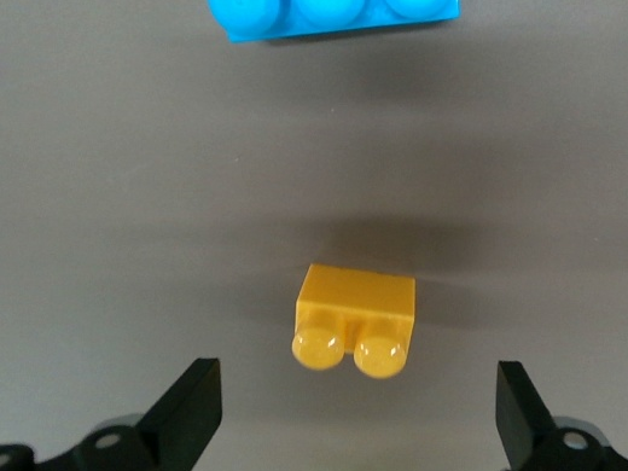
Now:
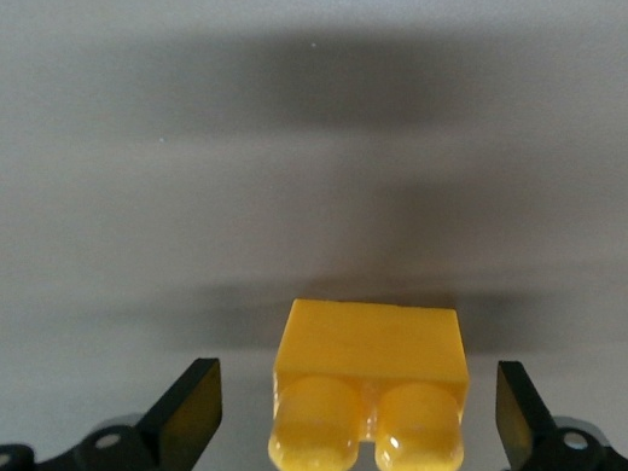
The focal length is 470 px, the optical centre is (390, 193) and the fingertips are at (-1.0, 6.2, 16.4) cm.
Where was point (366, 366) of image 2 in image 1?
[352, 307]
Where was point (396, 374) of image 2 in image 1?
[370, 313]
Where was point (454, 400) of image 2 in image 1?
[405, 331]
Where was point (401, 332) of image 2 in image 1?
[377, 289]
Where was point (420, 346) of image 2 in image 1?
[388, 298]
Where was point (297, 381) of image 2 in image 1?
[310, 310]
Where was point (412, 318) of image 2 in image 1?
[385, 281]
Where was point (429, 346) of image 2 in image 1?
[393, 298]
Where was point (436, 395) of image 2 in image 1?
[393, 327]
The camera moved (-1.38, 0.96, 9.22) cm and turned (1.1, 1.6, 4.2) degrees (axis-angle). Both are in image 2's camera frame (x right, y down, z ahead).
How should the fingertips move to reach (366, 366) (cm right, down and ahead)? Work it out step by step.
In image 1: (352, 307)
Lens distortion: small
Corrected for the turn = (352, 307) rotated by (-1.1, -1.6, -4.2) degrees = (347, 320)
Parallax in y = 320 - 366 = -46 px
Pixels from centre = 320 - 193 = 127 px
Depth = (focal length * move down - pixels from centre * move ahead) / parallax = (470 * 0.96 - 127 * 9.22) / (-46) = (451.2 - 1170.94) / (-46) = -719.74 / (-46) = 15.6 cm
Right of the camera = (x - centre x) * depth / focal length = (366 - 390) * 15.6 / 470 = -0.8 cm
Down from the camera = (y - centre y) * depth / focal length = (366 - 193) * 15.6 / 470 = 5.7 cm
Offset = (right, down, depth) - fingertips = (-0.8, 5.7, 15.6) - (-1.0, 6.2, 16.4) = (0.2, -0.5, -0.8) cm
Would closing now pinch that exact spot? yes
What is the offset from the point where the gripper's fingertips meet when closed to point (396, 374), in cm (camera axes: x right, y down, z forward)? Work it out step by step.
In image 1: (370, 313)
Lens distortion: small
Corrected for the turn = (370, 313) rotated by (-1.1, -1.6, -4.2) degrees = (366, 324)
Parallax in y = 324 - 374 = -50 px
Pixels from centre = 324 - 193 = 131 px
Depth = (focal length * move down - pixels from centre * move ahead) / parallax = (470 * 0.96 - 131 * 9.22) / (-50) = (451.2 - 1207.82) / (-50) = -756.62 / (-50) = 15.1 cm
Right of the camera = (x - centre x) * depth / focal length = (396 - 390) * 15.1 / 470 = 0.2 cm
Down from the camera = (y - centre y) * depth / focal length = (374 - 193) * 15.1 / 470 = 5.8 cm
Offset = (right, down, depth) - fingertips = (0.2, 5.8, 15.1) - (-1.0, 6.2, 16.4) = (1.2, -0.4, -1.3) cm
Would closing now pinch that exact spot? yes
